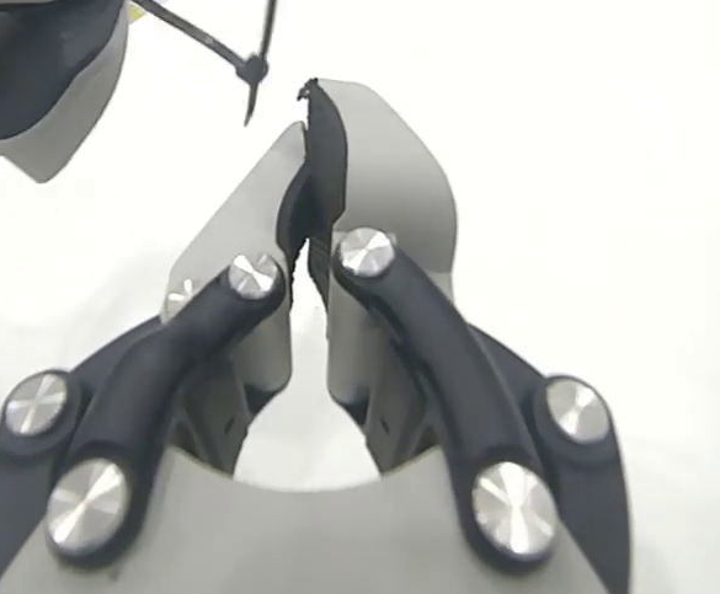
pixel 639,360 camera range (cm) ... 21.9
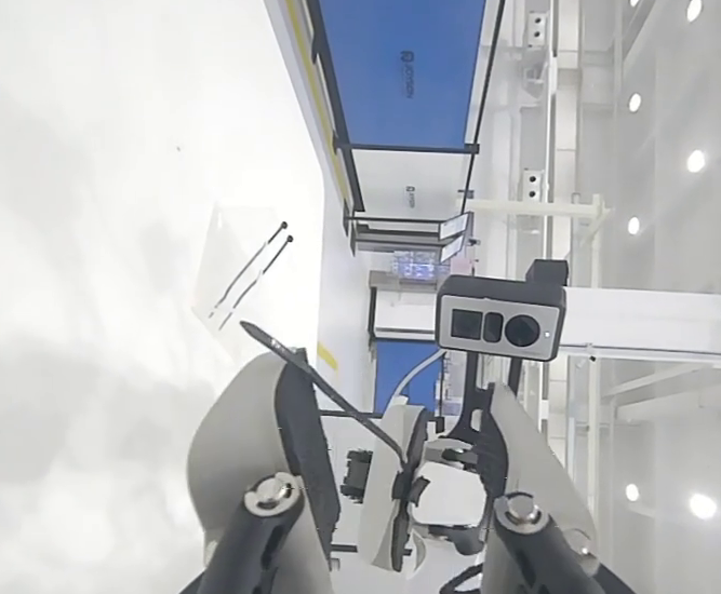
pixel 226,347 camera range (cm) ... 41.4
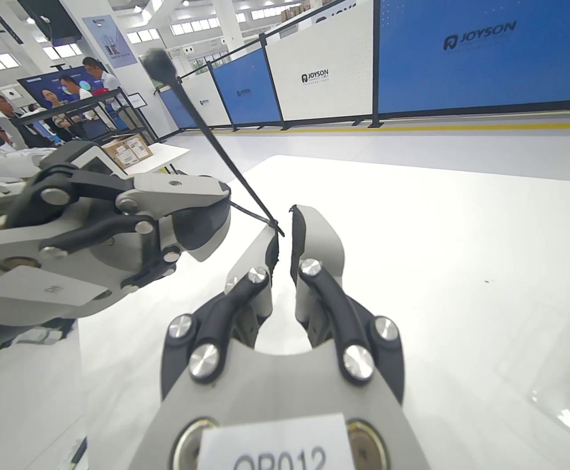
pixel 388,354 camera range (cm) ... 6.3
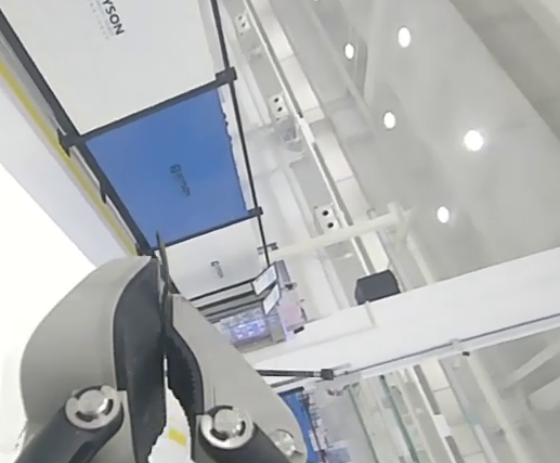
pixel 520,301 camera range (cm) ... 423.8
